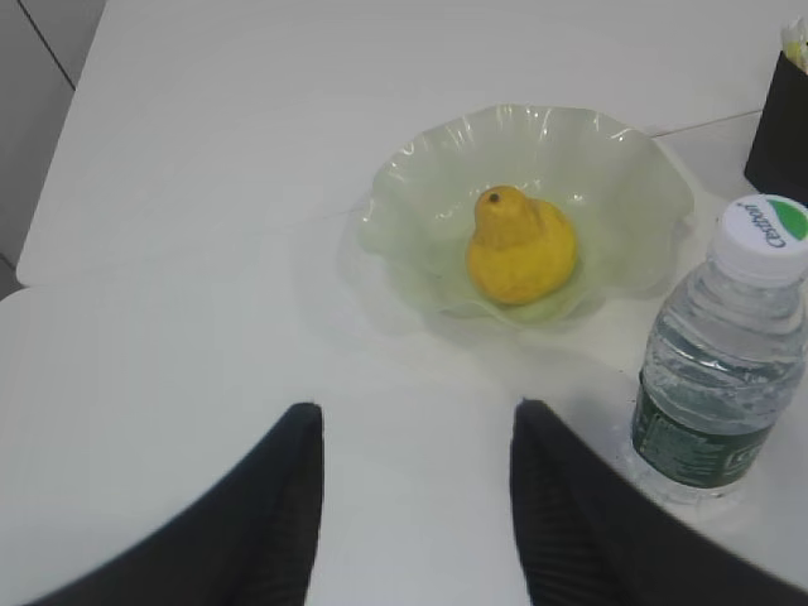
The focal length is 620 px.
| the yellow pear at (520, 245) width | 7.0 cm |
| the pale green plate at (417, 203) observed depth | 48.2 cm |
| sensor-to-yellow pear at (520, 245) distance | 39.1 cm |
